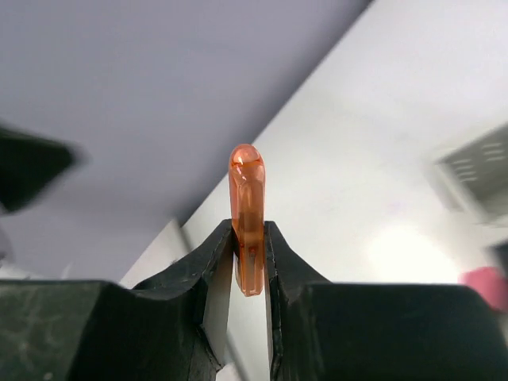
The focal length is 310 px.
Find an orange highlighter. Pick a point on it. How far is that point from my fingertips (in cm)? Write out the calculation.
Where the fingertips would meet: pixel (248, 228), depth ≈ 14.9 cm
Orange highlighter: pixel (246, 172), depth ≈ 11.5 cm
Forward = object depth - fingertip depth = 11.5 - 14.9 = -3.4 cm
Right of the fingertips ≈ 0.0 cm
Down from the fingertips ≈ -2.5 cm
Total distance = sqrt(forward^2 + right^2 + down^2) = sqrt((-3.4)^2 + 0.0^2 + (-2.5)^2) = 4.2 cm
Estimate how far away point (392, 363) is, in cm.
2.9
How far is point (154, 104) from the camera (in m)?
0.63
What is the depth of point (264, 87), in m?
0.72
